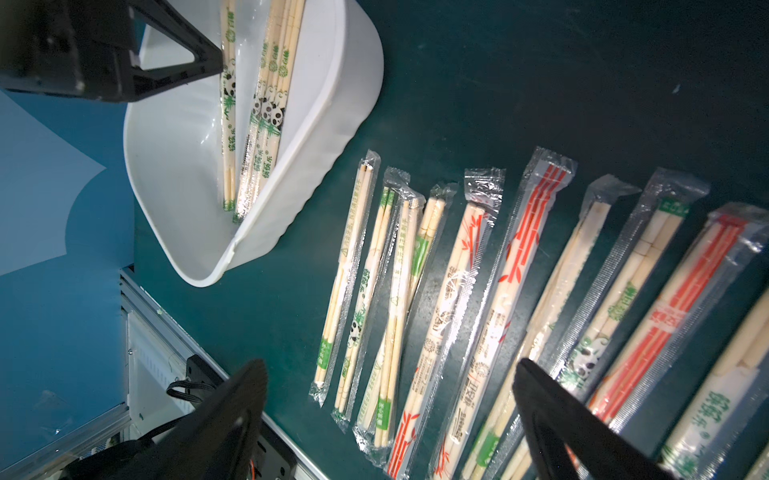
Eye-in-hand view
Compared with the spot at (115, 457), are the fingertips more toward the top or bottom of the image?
top
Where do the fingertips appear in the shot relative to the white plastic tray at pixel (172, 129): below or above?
below
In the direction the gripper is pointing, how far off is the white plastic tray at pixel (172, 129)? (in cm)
19.9 cm
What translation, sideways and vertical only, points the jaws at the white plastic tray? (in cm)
19.9 cm left and 5.3 cm up
